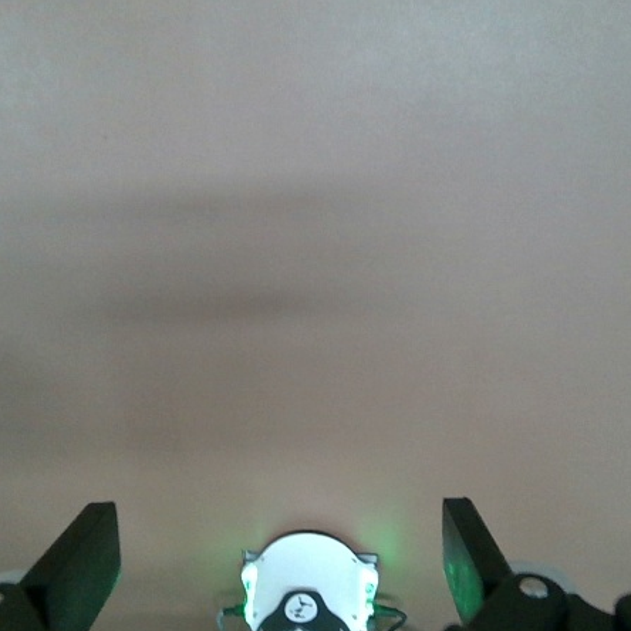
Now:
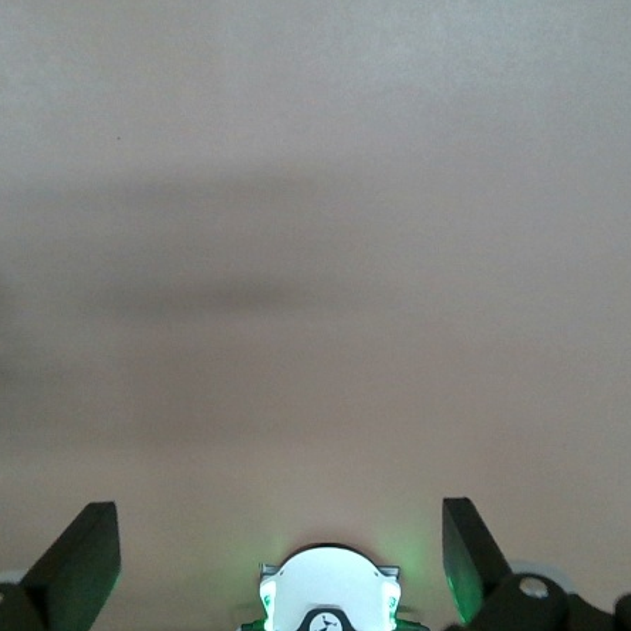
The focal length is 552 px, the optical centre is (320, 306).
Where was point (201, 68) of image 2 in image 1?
[182, 72]
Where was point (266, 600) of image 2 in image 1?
[247, 585]
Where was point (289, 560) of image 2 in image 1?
[270, 546]
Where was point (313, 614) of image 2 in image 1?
[289, 595]
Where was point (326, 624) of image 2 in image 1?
[301, 605]
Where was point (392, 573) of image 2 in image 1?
[371, 560]
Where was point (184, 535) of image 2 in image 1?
[169, 522]
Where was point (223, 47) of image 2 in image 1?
[203, 52]
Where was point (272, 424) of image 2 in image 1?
[253, 413]
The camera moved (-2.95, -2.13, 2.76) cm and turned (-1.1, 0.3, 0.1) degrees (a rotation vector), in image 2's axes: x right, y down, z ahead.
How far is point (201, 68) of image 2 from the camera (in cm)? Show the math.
Match in image 1: (182, 72)
Lens distortion: small
With the camera's turn undone = (182, 72) rotated by (1.1, -0.3, -0.1) degrees = (177, 59)
Parallax in x = 177 - 201 = -24 px
Pixels from centre = 177 - 320 = -143 px
Depth = (focal length · move right - pixels from centre · move ahead) / parallax = (552 · (-2.95) - (-143) · 2.76) / (-24) = (-1628.4 - (-394.68)) / (-24) = -1233.72 / (-24) = 51.4 cm
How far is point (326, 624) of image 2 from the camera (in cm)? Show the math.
Match in image 1: (301, 605)
Lens distortion: small
With the camera's turn undone = (301, 605) rotated by (1.1, -0.3, -0.1) degrees = (299, 592)
Parallax in y = 592 - 624 = -32 px
Pixels from centre = 592 - 306 = 286 px
Depth = (focal length · move down - pixels from centre · move ahead) / parallax = (552 · (-2.13) - 286 · 2.76) / (-32) = (-1175.76 - 789.36) / (-32) = -1965.12 / (-32) = 61.4 cm
